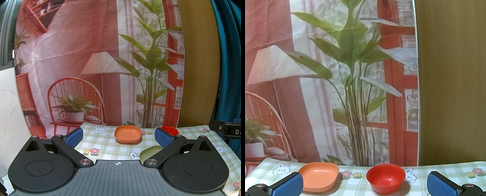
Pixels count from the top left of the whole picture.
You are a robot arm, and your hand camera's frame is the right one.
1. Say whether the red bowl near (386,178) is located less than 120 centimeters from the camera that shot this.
Yes
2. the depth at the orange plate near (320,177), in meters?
Approximately 0.609 meters.
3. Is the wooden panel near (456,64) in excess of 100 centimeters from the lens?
No
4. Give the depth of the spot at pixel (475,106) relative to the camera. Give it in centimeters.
About 60.8 centimeters from the camera.
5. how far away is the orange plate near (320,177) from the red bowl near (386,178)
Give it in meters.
Around 0.229 meters, point to point.
